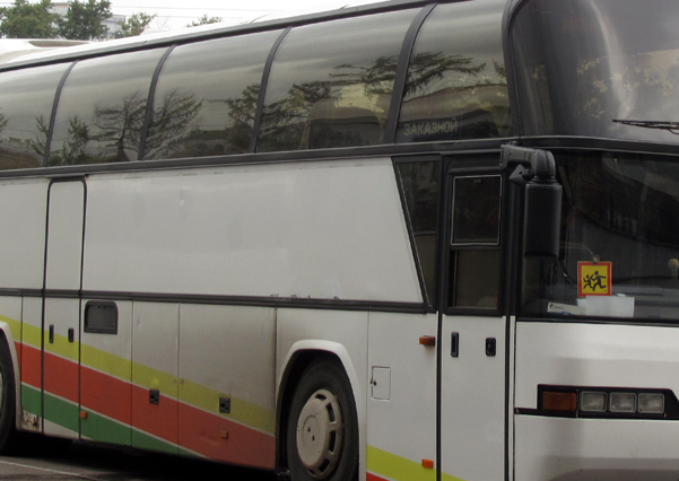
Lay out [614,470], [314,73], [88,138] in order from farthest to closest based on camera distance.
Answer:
[88,138]
[314,73]
[614,470]

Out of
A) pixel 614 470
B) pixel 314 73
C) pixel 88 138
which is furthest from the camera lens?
pixel 88 138

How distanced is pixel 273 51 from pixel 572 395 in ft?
14.2

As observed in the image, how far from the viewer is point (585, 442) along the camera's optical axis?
976 cm

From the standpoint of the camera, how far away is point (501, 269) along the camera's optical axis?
10.2 m

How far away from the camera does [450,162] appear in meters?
10.8

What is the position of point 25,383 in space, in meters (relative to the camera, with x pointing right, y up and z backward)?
(-2.93, -1.33, -16.05)

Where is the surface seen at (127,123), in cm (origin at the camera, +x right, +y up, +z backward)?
(-181, 100, -1457)

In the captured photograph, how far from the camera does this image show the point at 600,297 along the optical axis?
9.89 meters

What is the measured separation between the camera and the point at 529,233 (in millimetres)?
9563

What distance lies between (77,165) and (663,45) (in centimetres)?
654

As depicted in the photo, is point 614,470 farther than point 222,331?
No

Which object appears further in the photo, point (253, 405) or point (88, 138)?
point (88, 138)

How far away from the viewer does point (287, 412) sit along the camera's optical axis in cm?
1243

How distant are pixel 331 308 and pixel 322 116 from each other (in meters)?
1.39

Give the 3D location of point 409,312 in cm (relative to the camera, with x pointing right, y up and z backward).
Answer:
(46, -47, -1103)

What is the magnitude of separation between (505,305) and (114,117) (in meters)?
5.65

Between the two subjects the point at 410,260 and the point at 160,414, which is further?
the point at 160,414

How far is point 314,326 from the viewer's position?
12033 mm

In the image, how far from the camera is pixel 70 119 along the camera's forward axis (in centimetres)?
1543

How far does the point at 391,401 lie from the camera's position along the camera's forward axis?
11158mm

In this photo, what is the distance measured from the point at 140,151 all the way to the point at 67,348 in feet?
6.98

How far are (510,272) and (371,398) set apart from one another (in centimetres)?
170
